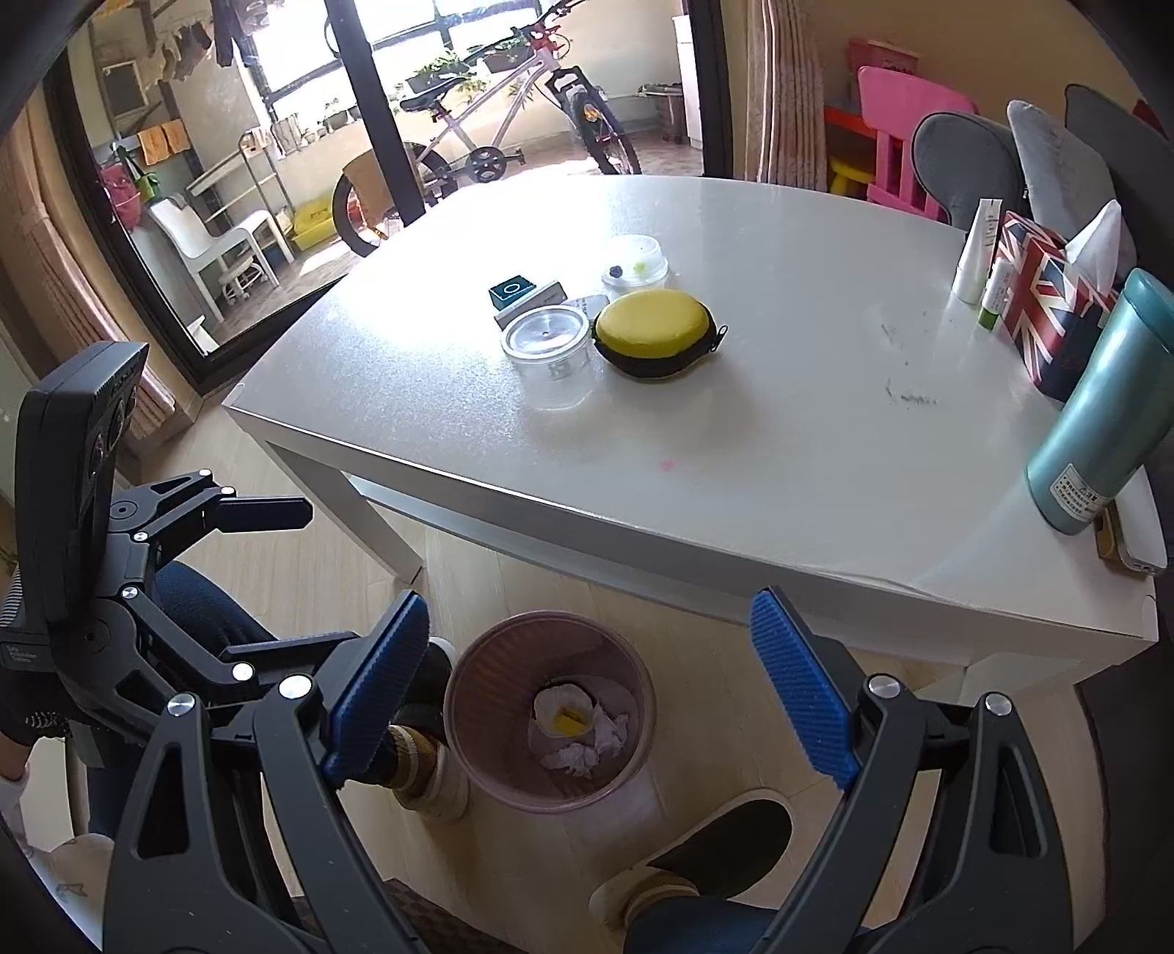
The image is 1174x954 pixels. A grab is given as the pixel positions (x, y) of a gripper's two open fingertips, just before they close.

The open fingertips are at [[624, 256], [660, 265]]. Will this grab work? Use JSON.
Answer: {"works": false, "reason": "too_narrow"}

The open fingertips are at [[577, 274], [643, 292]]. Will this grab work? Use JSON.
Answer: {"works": false, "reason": "misses"}

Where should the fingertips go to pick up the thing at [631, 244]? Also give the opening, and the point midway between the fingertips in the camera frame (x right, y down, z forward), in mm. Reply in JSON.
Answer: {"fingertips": [[590, 270], [678, 262]], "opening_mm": 78, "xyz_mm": [42, -183, 363]}

